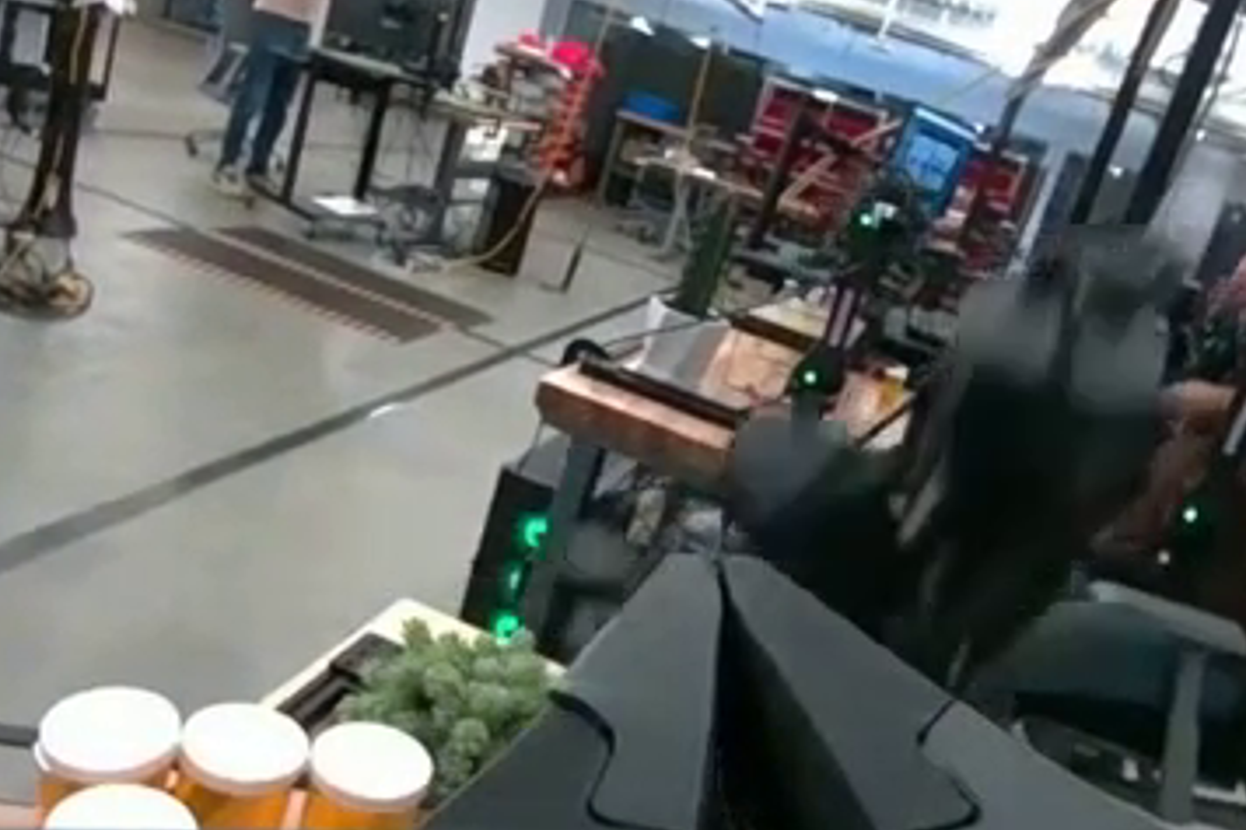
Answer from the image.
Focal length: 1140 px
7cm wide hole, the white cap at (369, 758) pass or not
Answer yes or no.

yes

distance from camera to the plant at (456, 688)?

approximately 63.7cm

